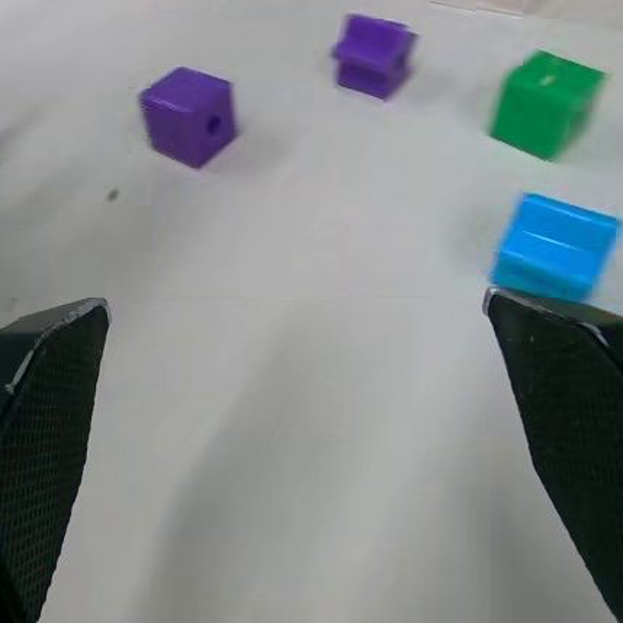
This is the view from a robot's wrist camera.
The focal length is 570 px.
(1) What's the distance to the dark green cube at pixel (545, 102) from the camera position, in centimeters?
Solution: Depth: 21.3 cm.
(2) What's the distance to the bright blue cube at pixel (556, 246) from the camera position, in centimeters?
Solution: Depth: 16.7 cm.
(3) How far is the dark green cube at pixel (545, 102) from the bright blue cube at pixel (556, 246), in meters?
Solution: That's roughly 0.076 m.
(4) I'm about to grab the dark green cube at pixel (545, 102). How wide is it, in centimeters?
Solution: I'd put it at 3.3 cm.
